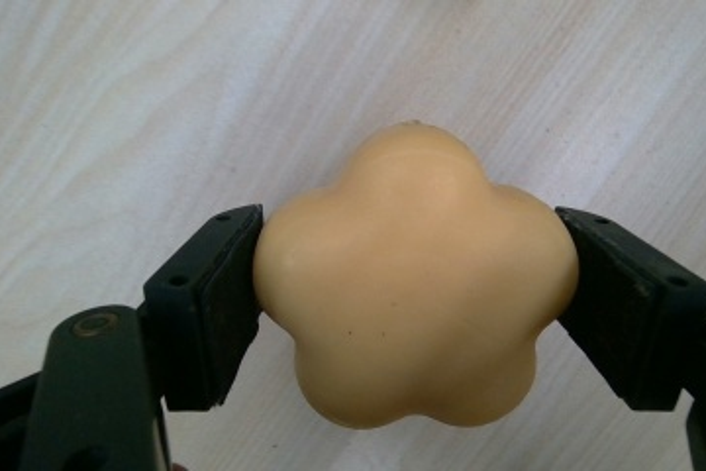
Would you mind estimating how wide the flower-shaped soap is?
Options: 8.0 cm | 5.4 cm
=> 5.4 cm
